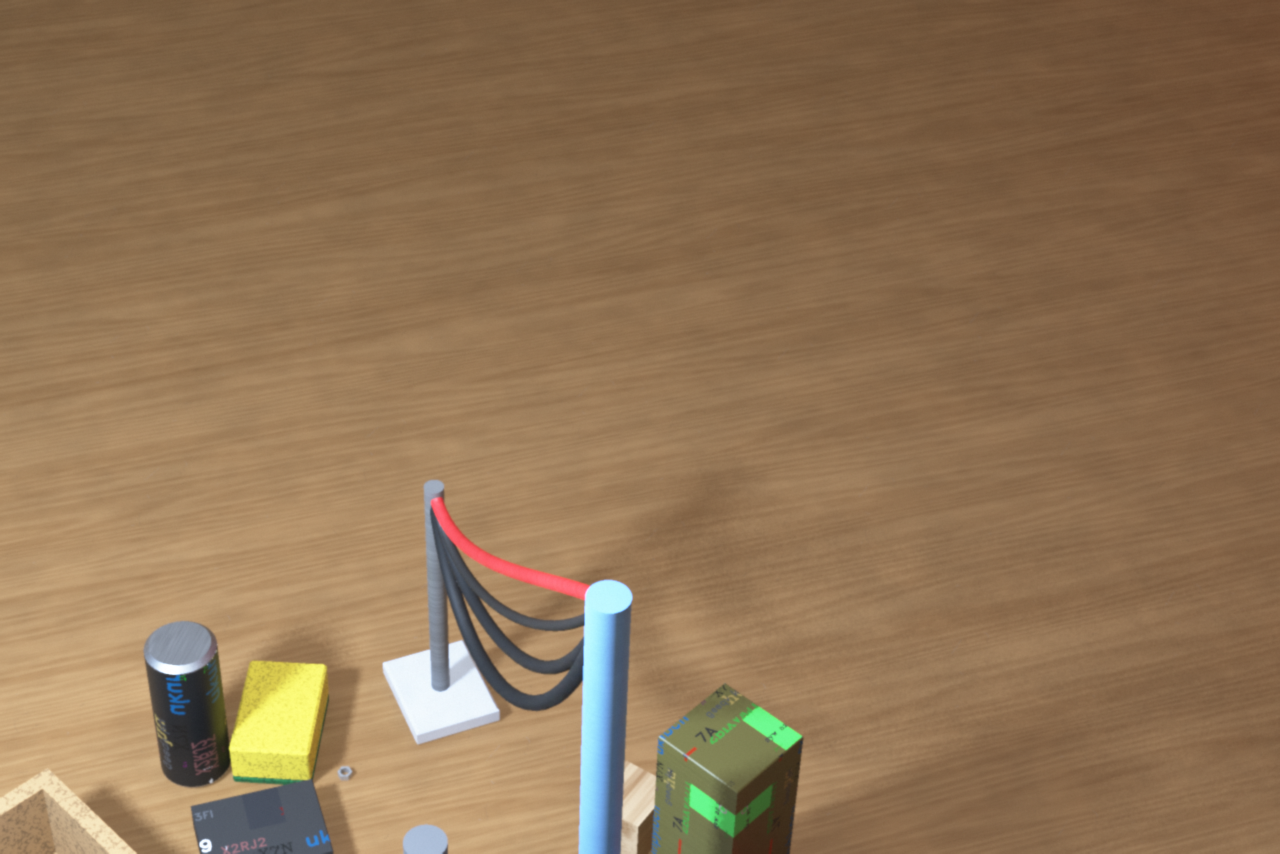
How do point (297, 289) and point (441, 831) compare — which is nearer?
point (441, 831)

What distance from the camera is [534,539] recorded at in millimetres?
1999

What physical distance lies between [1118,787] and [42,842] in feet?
2.66

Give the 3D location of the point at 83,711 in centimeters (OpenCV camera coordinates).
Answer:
(-43.5, 22.3, 183.6)

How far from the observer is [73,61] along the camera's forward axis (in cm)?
253.4

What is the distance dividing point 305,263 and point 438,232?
137mm

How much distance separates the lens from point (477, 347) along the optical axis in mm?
2190

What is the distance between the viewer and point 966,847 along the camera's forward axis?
1.76 metres

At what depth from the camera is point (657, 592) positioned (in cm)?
195.6

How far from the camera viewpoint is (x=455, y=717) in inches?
71.83

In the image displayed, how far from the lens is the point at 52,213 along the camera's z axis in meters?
2.33

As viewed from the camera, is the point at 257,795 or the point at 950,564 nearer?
the point at 257,795

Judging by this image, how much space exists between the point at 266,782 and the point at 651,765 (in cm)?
29.5

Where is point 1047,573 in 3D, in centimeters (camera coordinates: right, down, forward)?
(34.5, 12.4, 198.8)

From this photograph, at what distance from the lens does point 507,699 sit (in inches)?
64.47

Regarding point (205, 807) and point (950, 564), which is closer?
point (205, 807)

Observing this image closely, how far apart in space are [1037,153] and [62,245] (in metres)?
1.00
